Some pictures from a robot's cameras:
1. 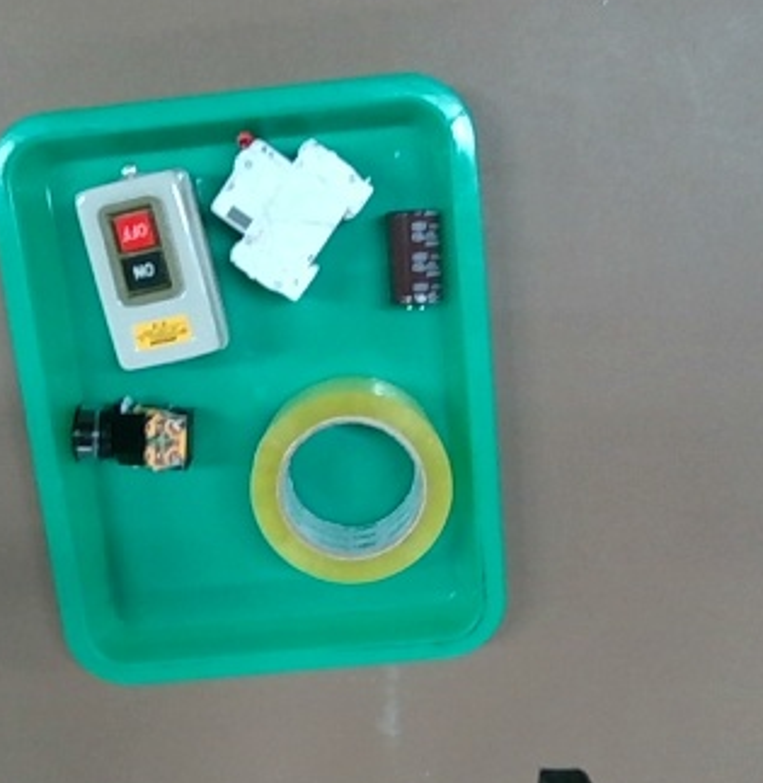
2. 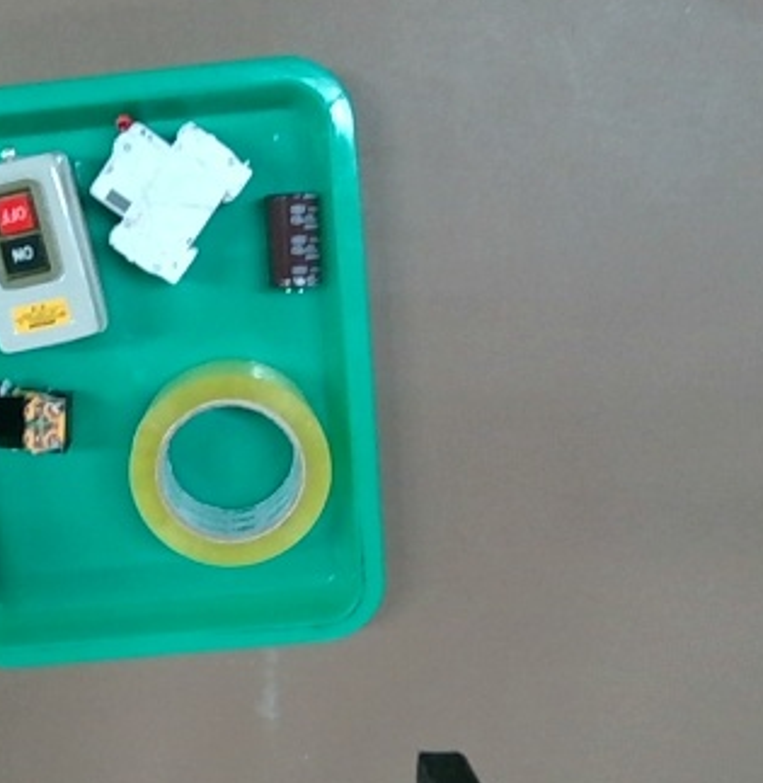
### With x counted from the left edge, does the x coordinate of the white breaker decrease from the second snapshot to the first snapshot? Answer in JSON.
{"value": "no"}

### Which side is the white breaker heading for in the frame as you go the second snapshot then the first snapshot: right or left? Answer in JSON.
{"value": "right"}

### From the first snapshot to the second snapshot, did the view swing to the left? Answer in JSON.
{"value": "no"}

